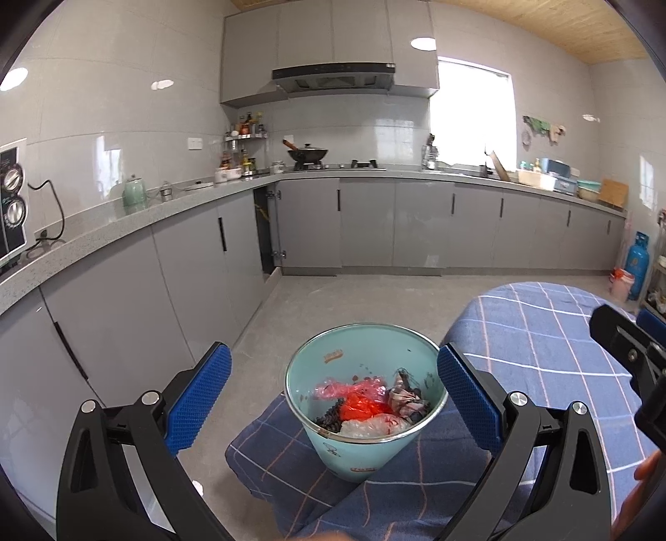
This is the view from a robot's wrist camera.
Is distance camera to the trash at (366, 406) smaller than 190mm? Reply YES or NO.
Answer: NO
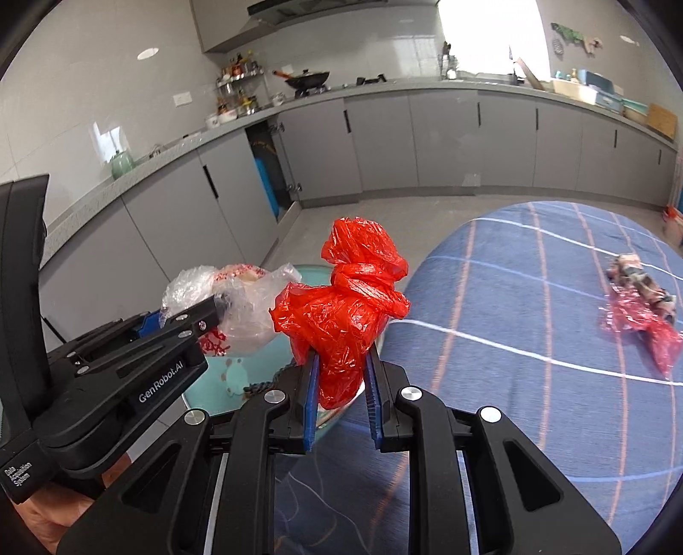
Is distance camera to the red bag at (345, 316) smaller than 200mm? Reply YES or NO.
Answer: YES
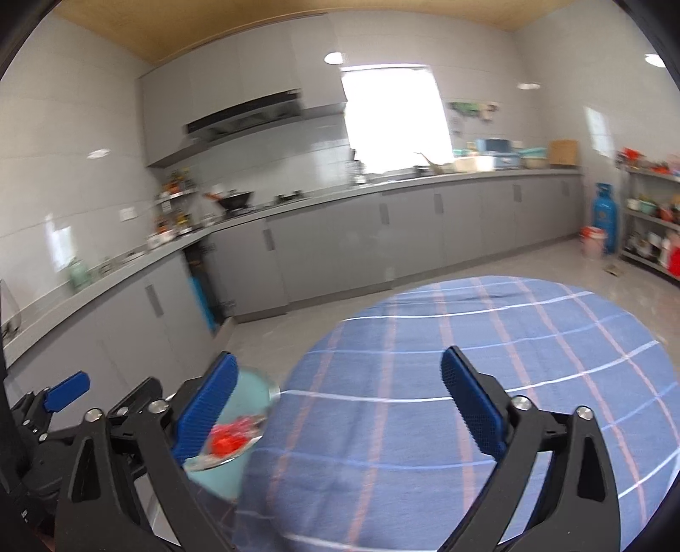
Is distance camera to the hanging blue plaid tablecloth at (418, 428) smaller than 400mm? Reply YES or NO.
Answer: YES
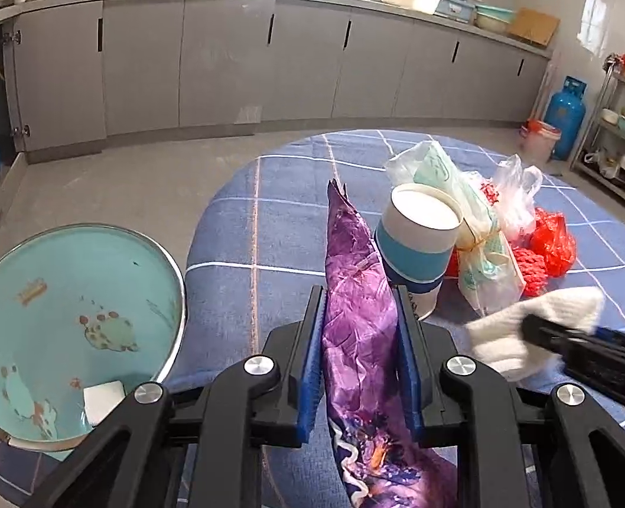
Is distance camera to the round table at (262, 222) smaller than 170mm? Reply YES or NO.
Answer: NO
